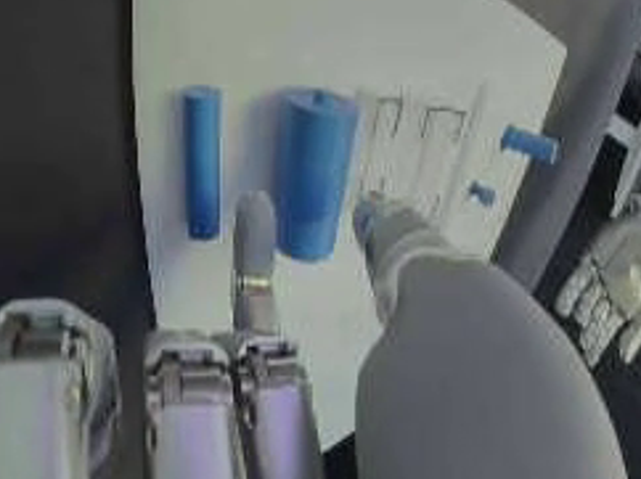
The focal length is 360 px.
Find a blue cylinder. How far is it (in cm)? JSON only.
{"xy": [319, 130], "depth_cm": 12.6}
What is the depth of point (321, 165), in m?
0.13
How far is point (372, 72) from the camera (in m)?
0.16
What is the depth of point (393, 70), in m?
0.16
